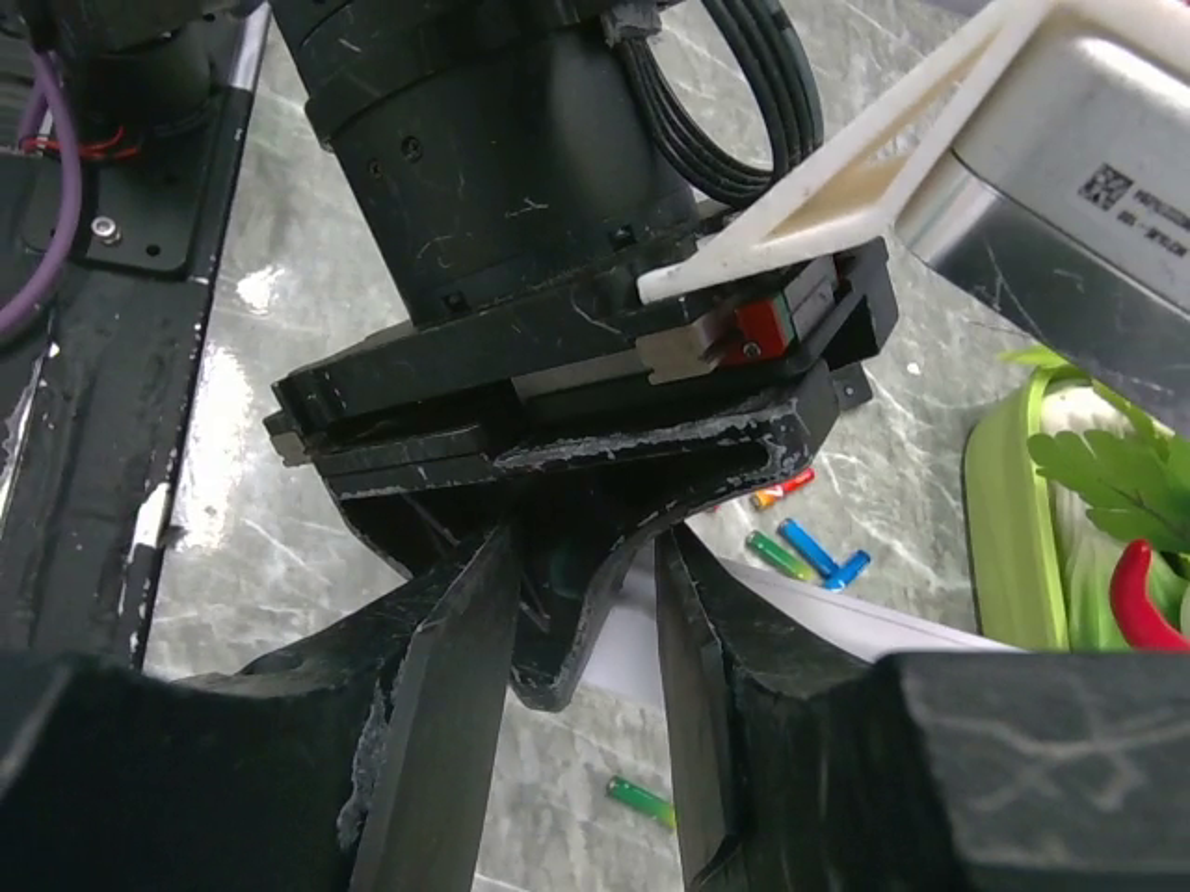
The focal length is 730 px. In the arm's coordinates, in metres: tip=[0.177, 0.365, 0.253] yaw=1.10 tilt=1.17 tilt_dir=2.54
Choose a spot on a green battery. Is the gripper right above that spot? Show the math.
Green battery: pixel (763, 547)
Spot straight below the gripper: (582, 532)
Error right in the image ~ 0.174 m
Error up in the image ~ 0.035 m, ignoring height (the point only appears below the landing spot because of the viewpoint)
Image right, in the arm's axes = (cos(yaw), sin(yaw)) = (cos(1.10), sin(1.10)) = (0.454, 0.891)
Image up, in the arm's axes = (-sin(yaw), cos(yaw)) = (-0.891, 0.454)
Move = error right * image right + error up * image up = 0.174 * (0.454, 0.891) + 0.035 * (-0.891, 0.454) = (0.048, 0.171) m
Target = tip + move = (0.177, 0.365) + (0.048, 0.171) = (0.225, 0.536) m
Length of the move = sqrt(0.048**2 + 0.171**2) = 0.178 m
Lined up (within 0.02 m)? 0.178 >= 0.02, so no
